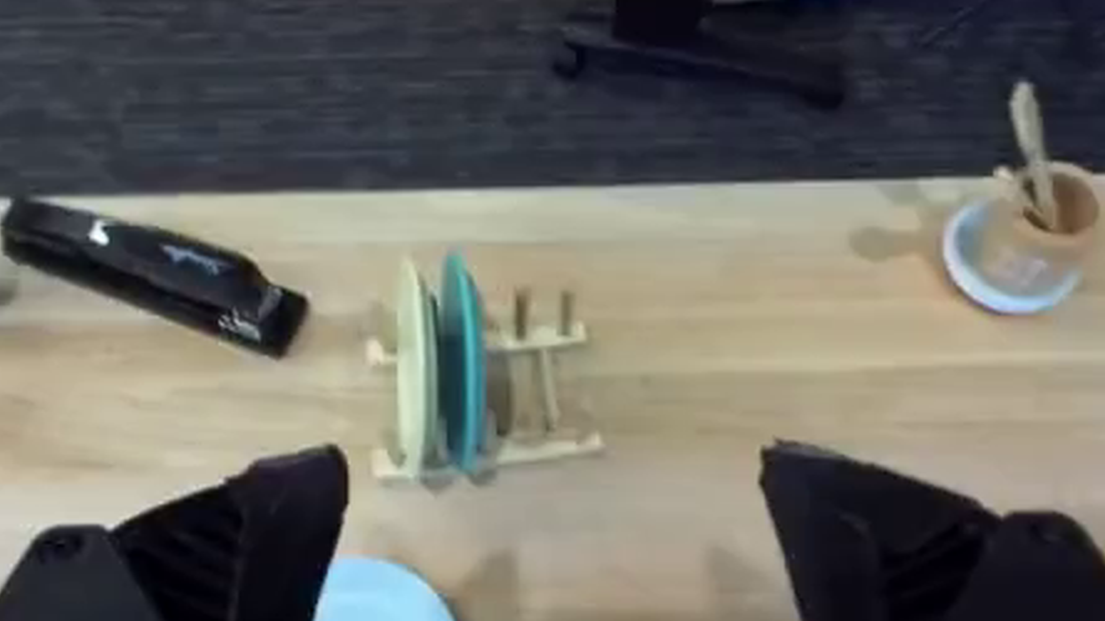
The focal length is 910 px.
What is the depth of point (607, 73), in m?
1.682
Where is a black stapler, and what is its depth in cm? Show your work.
Position in the image: (184, 279)
Edges: (6, 214), (302, 323)
Size in pixels = √((302 - 6)² + (323 - 214)²) = 315 px
Physical size ≈ 17.7 cm
Distance = focal length · physical size / size in pixels = 910 · 17.7 / 315 = 51.1 cm
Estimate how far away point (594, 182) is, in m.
1.590
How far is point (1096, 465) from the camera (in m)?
0.527
